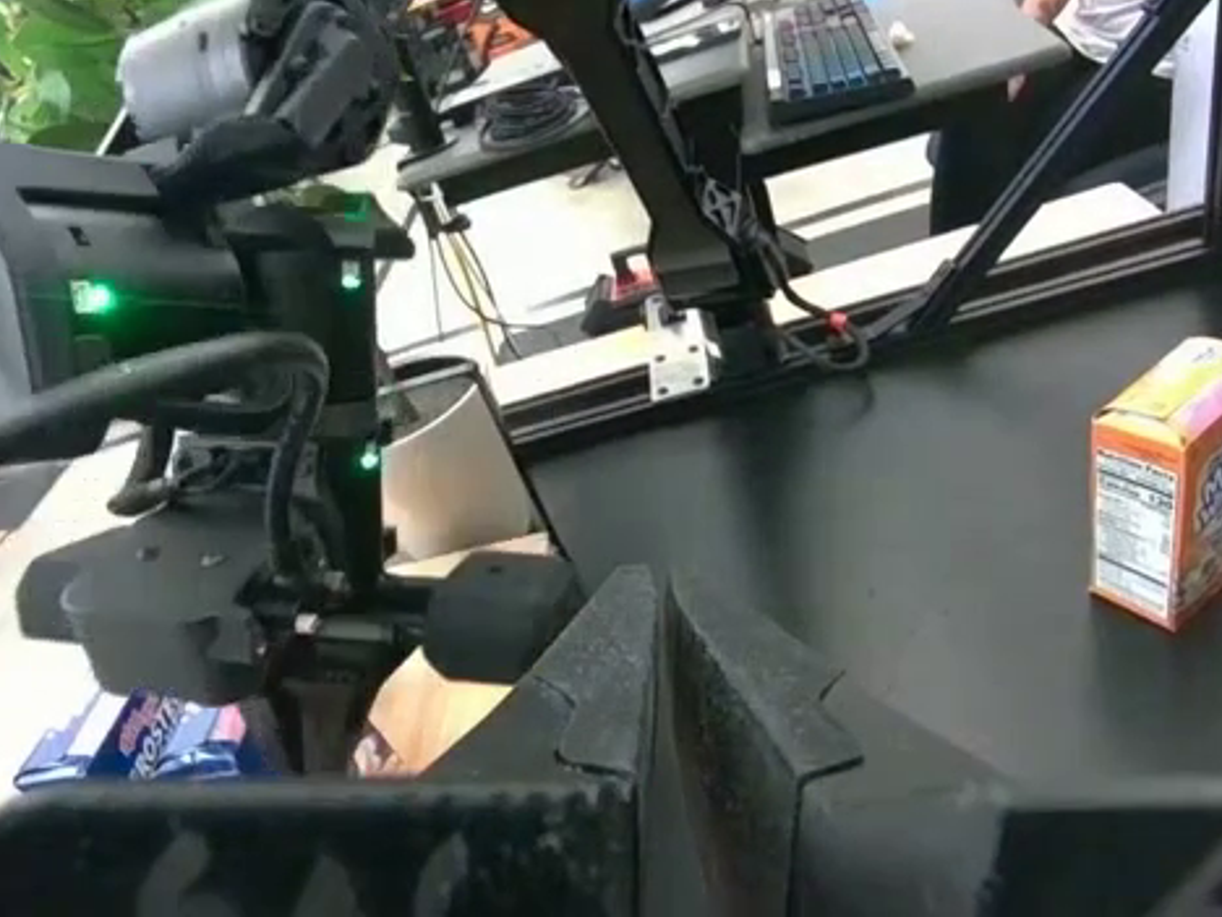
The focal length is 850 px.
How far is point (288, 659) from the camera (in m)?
0.27
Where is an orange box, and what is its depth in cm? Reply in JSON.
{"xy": [1186, 434], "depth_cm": 34.6}
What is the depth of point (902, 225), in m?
2.48
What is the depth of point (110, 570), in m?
0.23
